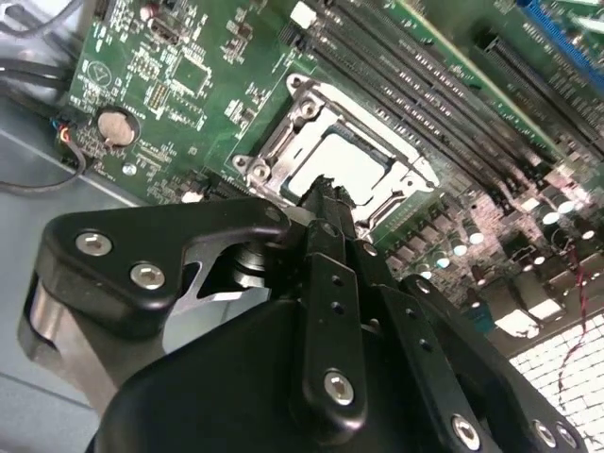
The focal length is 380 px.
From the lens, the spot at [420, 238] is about 23 cm away.
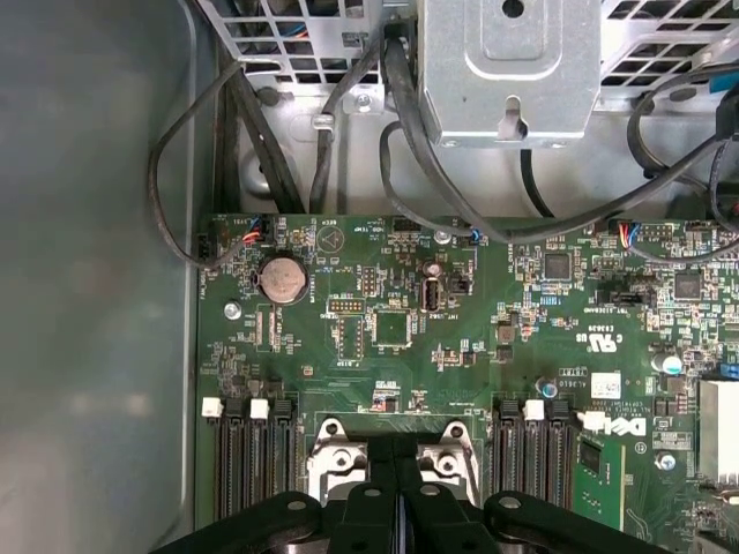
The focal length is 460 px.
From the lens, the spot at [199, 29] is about 20 cm away.
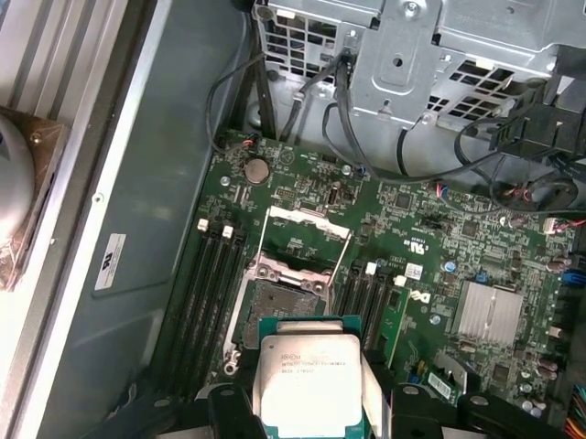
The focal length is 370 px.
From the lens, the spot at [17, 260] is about 32 cm away.
